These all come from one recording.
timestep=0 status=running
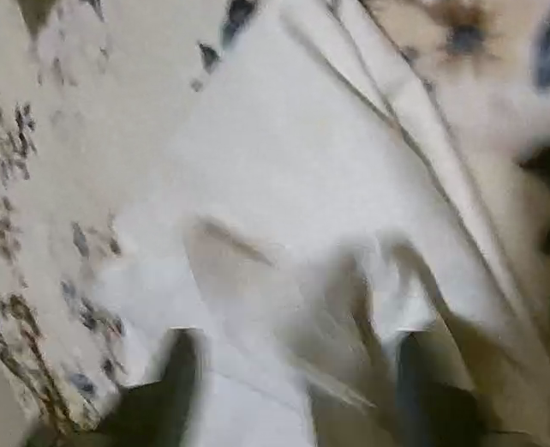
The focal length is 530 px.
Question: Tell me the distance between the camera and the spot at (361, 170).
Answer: 16.3 centimeters.

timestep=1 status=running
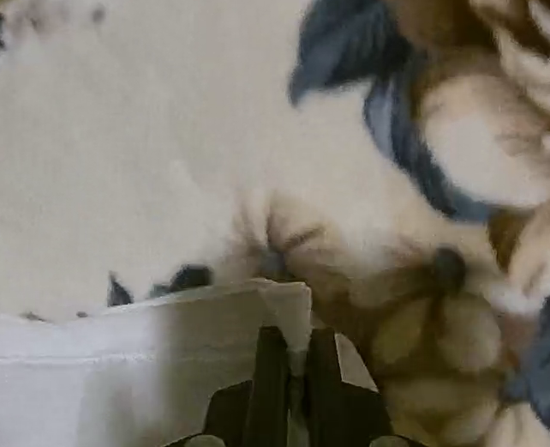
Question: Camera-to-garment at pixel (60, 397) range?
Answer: 16.5 centimeters.

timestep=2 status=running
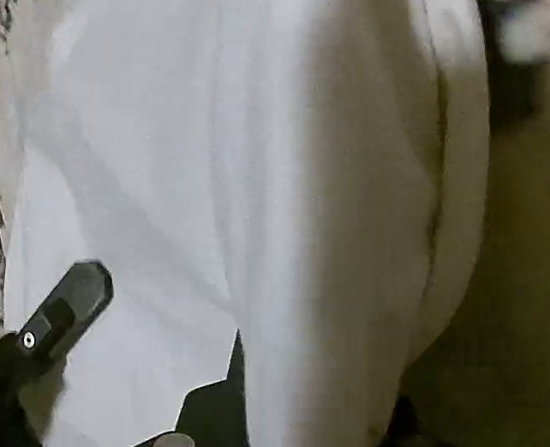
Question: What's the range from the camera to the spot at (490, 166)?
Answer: 9.6 centimeters.

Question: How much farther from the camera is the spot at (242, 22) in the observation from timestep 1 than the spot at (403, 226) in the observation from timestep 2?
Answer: 6.5 centimeters.

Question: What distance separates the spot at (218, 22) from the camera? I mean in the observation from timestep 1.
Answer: 14.9 centimeters.

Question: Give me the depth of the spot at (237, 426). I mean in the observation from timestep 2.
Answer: 8.5 centimeters.

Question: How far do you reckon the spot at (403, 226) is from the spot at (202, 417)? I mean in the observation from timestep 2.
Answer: 4.8 centimeters.

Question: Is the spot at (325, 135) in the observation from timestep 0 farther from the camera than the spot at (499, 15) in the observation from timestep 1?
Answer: Yep.

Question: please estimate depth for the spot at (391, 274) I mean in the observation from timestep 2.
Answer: 8.1 centimeters.

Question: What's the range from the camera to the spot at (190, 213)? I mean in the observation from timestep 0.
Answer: 24.8 centimeters.

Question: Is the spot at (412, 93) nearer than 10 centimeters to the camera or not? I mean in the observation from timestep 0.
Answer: Nope.

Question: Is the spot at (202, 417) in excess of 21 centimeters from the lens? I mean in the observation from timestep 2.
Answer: Nope.

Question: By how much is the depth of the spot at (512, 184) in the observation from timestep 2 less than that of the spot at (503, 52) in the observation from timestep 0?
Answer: 4.0 centimeters.

